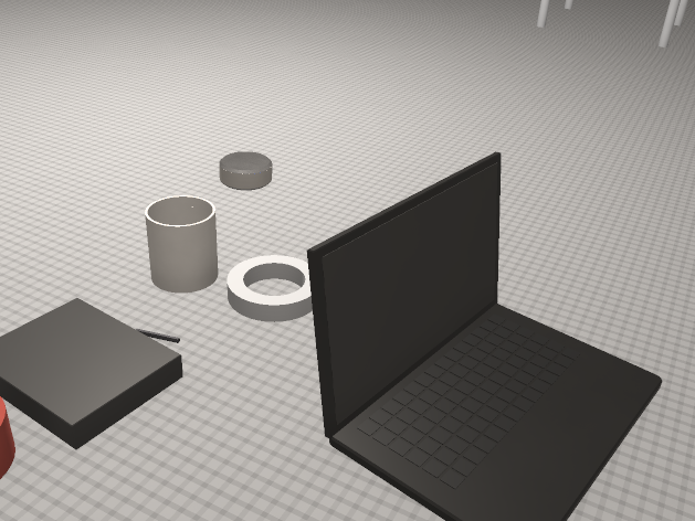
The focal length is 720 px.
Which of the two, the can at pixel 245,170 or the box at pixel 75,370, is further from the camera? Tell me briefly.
The can, by depth.

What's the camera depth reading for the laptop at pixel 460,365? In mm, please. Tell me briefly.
Around 775 millimeters.

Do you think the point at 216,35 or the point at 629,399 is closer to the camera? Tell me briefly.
Looks like the point at 629,399.

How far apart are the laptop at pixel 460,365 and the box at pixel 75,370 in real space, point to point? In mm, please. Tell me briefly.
They're about 394 millimeters apart.

